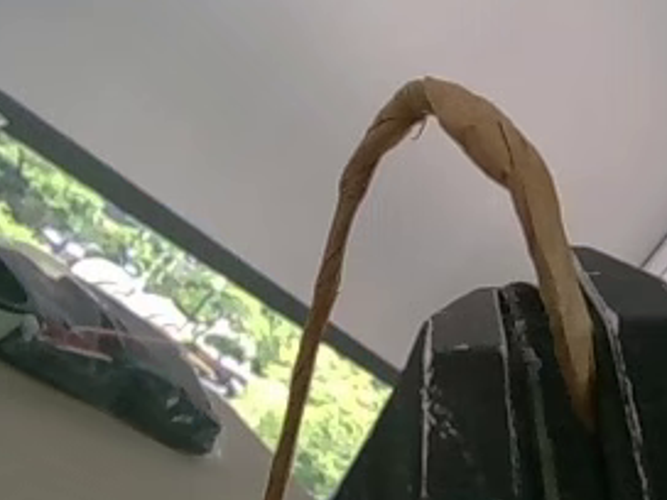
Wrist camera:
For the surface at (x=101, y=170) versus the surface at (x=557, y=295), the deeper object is the surface at (x=101, y=170).
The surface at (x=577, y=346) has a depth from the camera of 71 millimeters.
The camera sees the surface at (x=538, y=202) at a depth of 79 millimeters.
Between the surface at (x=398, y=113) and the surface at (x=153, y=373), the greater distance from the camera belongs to the surface at (x=153, y=373).
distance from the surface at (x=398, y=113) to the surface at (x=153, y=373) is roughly 619 millimeters
